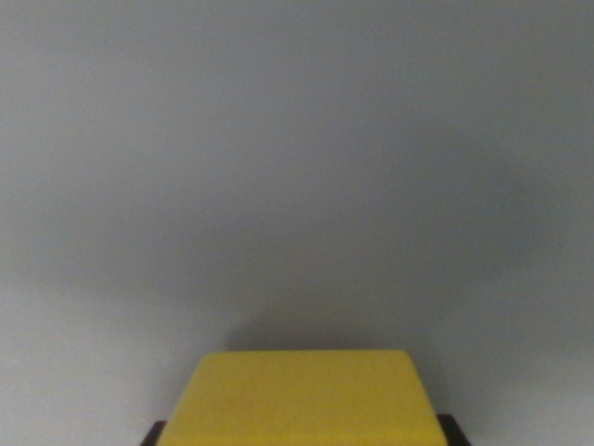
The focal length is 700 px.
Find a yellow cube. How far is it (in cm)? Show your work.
Pixel: (340, 409)
Edges: (175, 409), (433, 409)
Size in pixels = 433 − 175 = 258 px
Real size ≈ 4.3 cm
Depth = focal length × real size ÷ size in pixels = 700 × 4.3 ÷ 258 = 11.7 cm
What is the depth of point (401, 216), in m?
0.14
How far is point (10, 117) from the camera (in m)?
0.14
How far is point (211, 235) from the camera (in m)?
0.15
